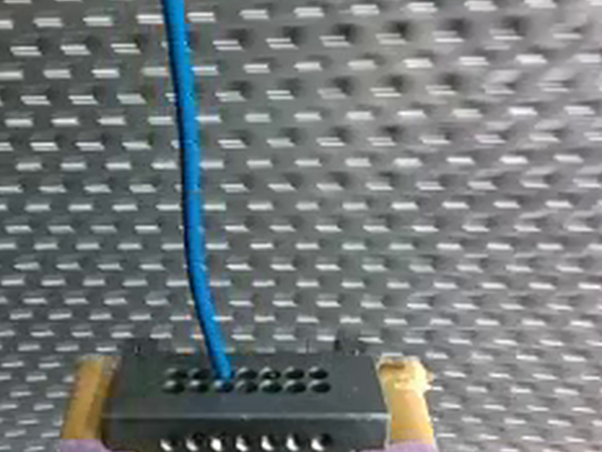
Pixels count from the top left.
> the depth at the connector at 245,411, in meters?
0.112 m
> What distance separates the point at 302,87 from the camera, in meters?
0.306 m
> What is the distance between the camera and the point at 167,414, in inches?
4.4 in
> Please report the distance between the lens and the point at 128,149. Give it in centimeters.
32.1 cm
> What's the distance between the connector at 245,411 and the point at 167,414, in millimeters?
11 mm
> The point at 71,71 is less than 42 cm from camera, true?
yep
